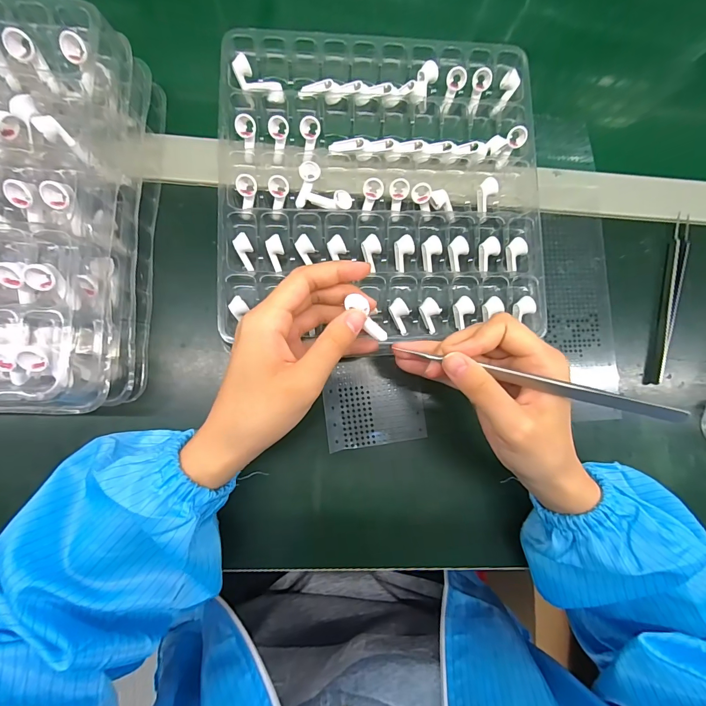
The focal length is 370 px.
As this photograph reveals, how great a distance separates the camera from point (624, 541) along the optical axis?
0.227 metres

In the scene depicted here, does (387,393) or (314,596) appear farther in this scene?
(314,596)

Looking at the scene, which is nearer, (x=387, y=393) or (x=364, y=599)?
(x=387, y=393)

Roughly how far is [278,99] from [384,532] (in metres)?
0.358

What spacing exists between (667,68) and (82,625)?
83.2 cm

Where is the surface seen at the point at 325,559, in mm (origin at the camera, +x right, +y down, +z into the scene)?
(-21, 154, 278)

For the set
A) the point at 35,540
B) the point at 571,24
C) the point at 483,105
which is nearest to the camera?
the point at 35,540

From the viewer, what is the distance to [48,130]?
0.226 metres

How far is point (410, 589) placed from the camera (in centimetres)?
44.3

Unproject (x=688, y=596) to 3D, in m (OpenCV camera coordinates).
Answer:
(0.218, 0.158, 0.242)

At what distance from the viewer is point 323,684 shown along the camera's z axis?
0.283 m

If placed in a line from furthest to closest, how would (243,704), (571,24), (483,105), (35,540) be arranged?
(571,24)
(483,105)
(243,704)
(35,540)

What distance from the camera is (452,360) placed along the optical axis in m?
0.217

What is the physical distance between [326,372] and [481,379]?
8.9 cm

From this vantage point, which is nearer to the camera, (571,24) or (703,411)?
(703,411)

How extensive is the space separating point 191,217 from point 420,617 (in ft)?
1.444

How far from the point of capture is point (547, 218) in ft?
1.061

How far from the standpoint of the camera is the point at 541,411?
21.3 centimetres

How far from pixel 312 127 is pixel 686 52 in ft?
1.750

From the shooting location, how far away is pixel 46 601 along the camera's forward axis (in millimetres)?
200

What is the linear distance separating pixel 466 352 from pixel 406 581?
1.176 ft

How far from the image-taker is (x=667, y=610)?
0.254m

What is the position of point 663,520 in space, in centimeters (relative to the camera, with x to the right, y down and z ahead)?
(18.7, 10.1, 22.5)
